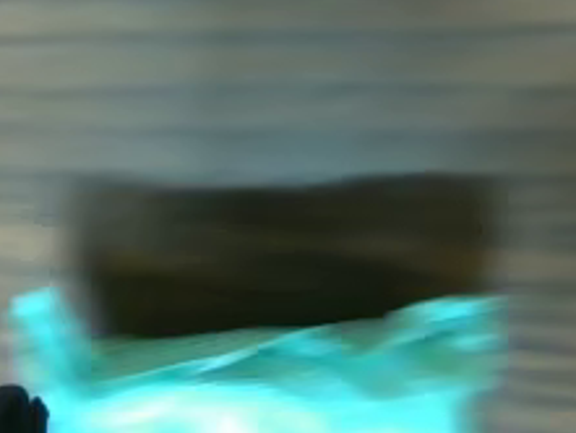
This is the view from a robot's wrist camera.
how far is point (160, 76) from point (353, 155) in real life
(Unit: inches)
1.4

Using depth, how far is point (178, 32) from point (574, 293)? (Unit: inches)
3.3

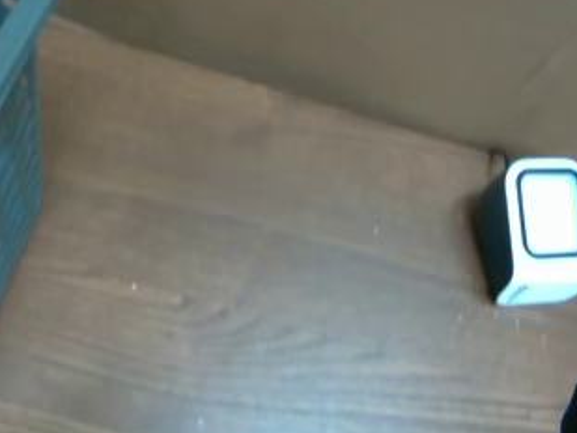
how far is point (269, 122) from point (238, 204) in real life
(Unit: inches)
4.2

Using depth, how far is point (271, 359) from point (239, 251)? (Unit: inches)
4.1

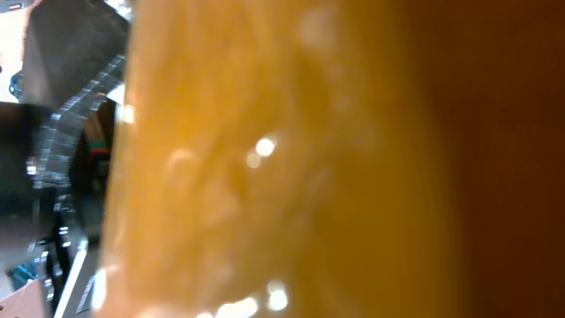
how far is point (56, 217) from point (67, 242) in real life
(Unit: inches)
0.4

Using depth, how far is point (21, 166) from point (14, 131)? (Unit: inches)
0.4

